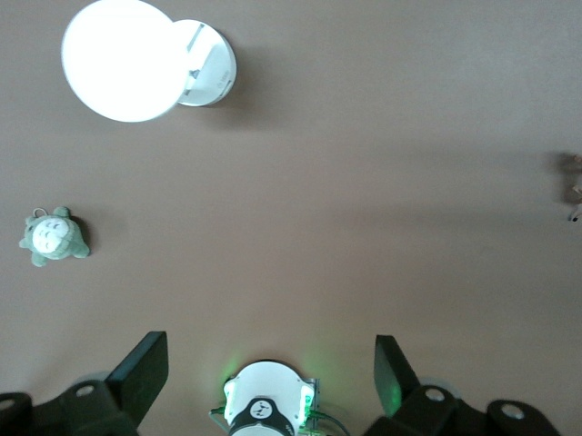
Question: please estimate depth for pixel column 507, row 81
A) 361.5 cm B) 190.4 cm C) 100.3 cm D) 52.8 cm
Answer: D

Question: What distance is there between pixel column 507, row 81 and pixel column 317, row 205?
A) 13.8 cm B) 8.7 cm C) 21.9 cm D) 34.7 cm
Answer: D

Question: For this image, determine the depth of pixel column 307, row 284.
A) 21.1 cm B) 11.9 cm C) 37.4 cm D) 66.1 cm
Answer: D

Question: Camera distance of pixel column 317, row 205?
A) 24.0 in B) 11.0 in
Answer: A

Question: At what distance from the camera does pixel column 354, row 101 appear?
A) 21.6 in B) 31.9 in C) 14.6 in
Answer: A

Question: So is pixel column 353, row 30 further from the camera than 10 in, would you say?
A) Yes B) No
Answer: A

